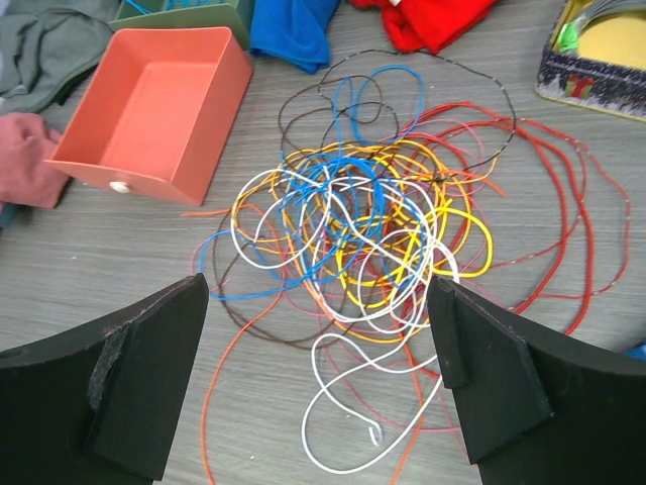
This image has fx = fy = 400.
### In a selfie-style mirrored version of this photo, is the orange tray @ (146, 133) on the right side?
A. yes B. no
A.

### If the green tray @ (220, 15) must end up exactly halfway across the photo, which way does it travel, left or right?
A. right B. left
A.

